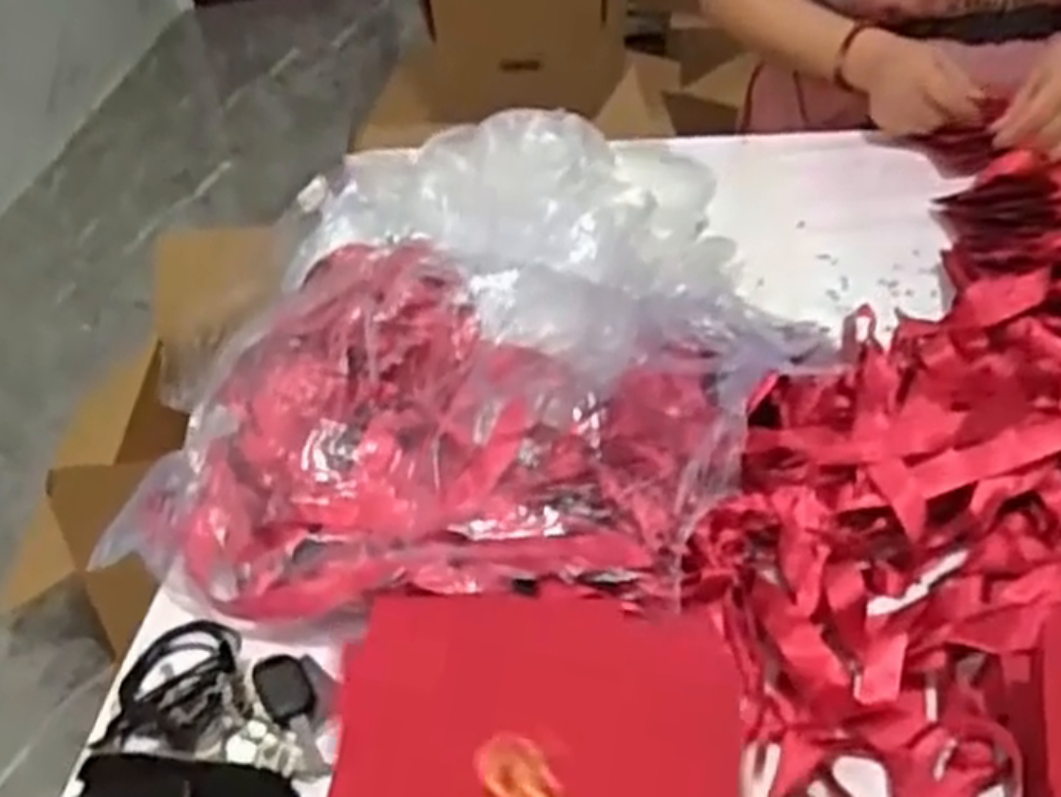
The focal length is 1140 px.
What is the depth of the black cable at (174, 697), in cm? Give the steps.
Endpoints: (90, 748), (237, 633)
True span ~ 10.9 cm
Span in the image = sqrt((237 - 90)**2 + (748 - 633)**2) = 187 px
Depth = focal length * true span / span in the image = 1140 * 10.9 / 187 = 66.4 cm
